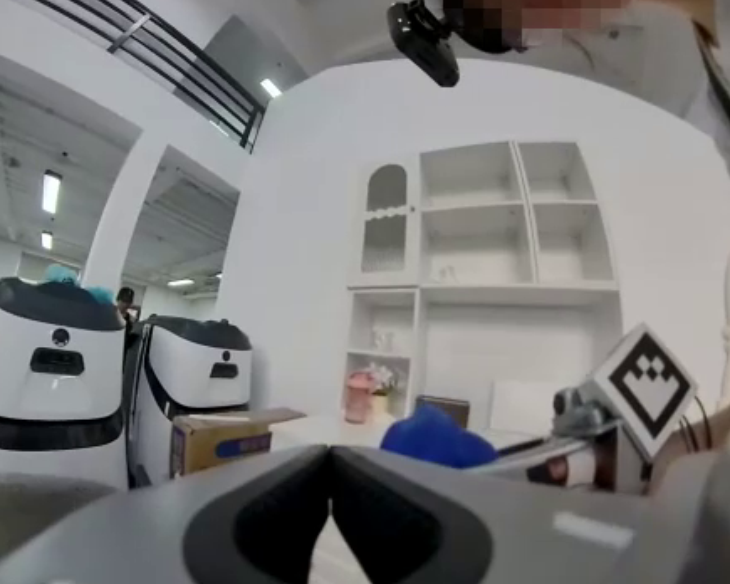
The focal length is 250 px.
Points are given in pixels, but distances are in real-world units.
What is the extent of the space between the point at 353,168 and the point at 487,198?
823 millimetres

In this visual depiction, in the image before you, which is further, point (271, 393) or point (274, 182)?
point (274, 182)

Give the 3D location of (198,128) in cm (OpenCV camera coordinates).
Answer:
(-126.4, -136.4, 160.0)

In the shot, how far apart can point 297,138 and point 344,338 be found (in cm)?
179.1

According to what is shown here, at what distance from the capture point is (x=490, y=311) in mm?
1045

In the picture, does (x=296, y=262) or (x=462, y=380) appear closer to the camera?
(x=462, y=380)

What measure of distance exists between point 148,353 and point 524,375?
1.646 meters

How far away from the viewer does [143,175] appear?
4.147 ft

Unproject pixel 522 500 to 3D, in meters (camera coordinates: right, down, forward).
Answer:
(0.044, 0.053, 0.050)

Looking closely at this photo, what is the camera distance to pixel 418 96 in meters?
1.524

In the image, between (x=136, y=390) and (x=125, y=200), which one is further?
(x=125, y=200)

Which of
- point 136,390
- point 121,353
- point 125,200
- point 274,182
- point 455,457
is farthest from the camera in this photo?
point 274,182

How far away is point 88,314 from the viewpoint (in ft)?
1.642

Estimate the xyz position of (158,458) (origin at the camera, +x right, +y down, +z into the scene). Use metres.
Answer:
(-0.857, 0.701, 0.711)

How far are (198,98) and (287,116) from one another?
2.793 feet

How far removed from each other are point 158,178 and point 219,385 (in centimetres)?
226.1

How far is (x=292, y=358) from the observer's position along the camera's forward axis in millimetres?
1340

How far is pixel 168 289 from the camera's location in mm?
4821

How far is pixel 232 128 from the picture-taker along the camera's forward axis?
2.122 metres

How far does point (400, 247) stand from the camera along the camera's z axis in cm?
99.5

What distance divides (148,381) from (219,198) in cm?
218.6

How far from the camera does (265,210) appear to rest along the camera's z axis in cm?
180.0

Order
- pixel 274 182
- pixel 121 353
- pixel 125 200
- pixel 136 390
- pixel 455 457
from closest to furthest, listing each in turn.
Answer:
pixel 455 457 < pixel 121 353 < pixel 136 390 < pixel 125 200 < pixel 274 182
